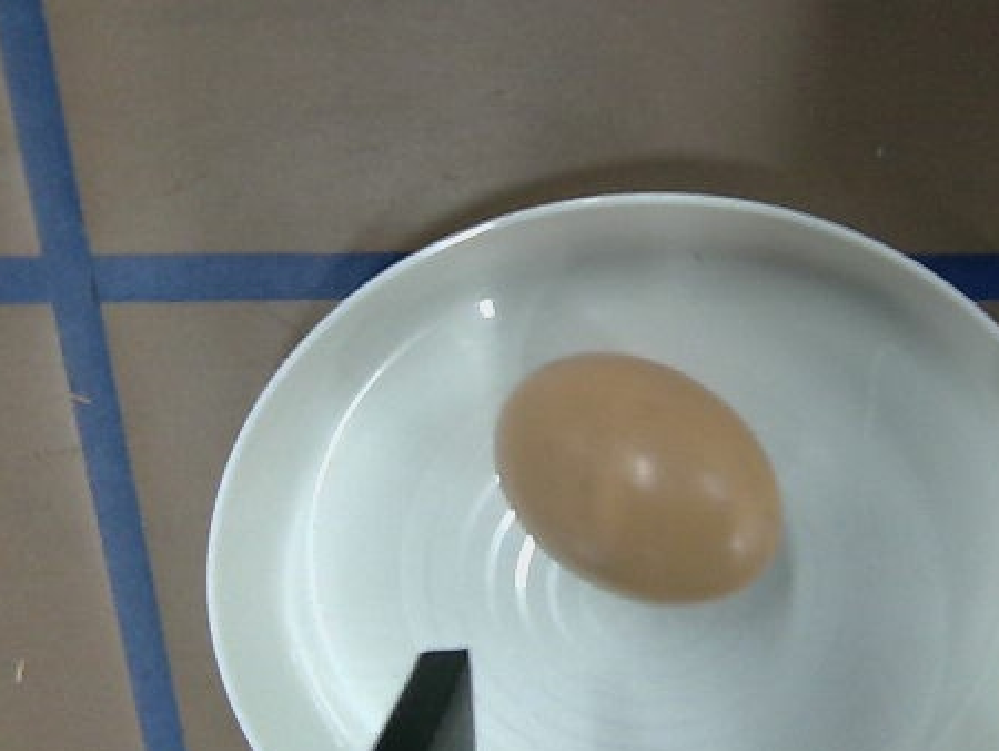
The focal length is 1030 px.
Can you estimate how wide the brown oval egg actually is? 6.5 cm
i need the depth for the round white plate 23.8 cm
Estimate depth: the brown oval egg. 20.7 cm
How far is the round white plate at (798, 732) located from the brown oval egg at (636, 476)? 7.9 cm
